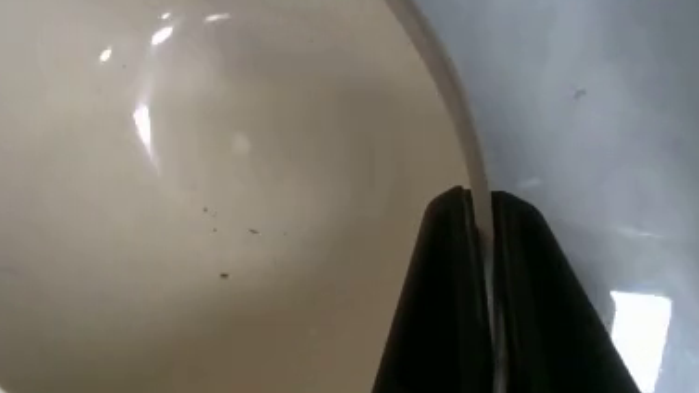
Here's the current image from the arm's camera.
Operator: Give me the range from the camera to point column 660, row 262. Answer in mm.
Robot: Estimated at 527 millimetres.
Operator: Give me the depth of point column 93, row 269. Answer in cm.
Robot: It's roughly 17.9 centimetres from the lens.
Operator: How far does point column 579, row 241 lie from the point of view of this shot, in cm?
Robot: I'd say 54.6 centimetres.
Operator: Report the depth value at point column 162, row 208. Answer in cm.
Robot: Estimated at 18.7 centimetres.
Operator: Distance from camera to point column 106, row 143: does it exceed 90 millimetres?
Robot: yep
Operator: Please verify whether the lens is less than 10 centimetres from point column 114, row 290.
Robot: nope
